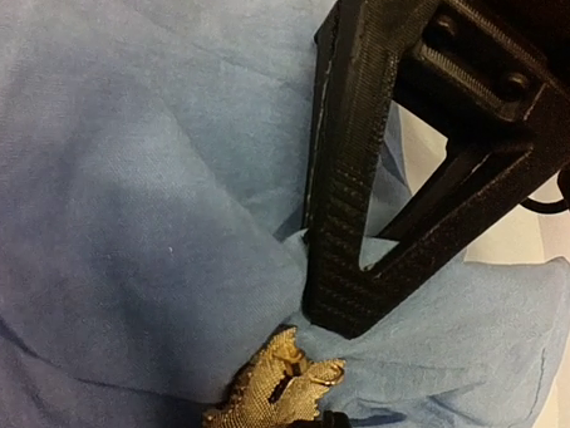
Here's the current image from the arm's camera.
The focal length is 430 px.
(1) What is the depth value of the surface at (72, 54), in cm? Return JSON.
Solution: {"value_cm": 8.7}
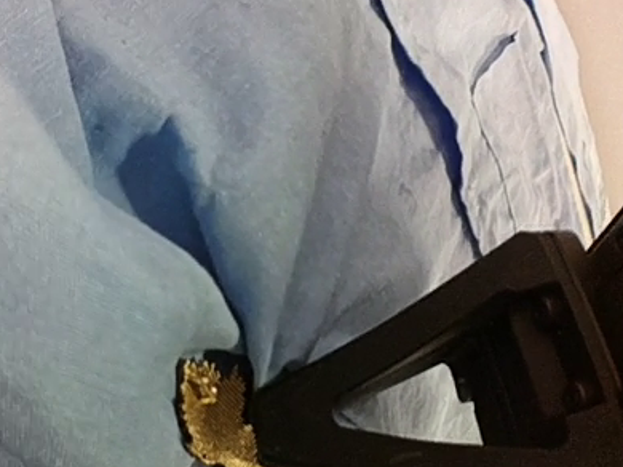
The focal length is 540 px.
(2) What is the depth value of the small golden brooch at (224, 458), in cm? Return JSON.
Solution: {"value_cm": 10.4}
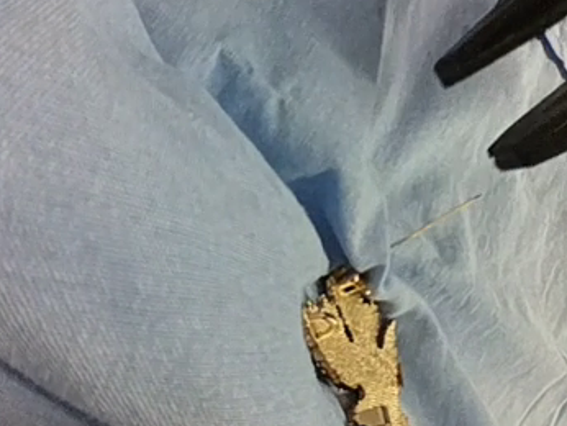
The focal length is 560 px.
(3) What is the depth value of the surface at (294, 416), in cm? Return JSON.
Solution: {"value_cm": 7.9}
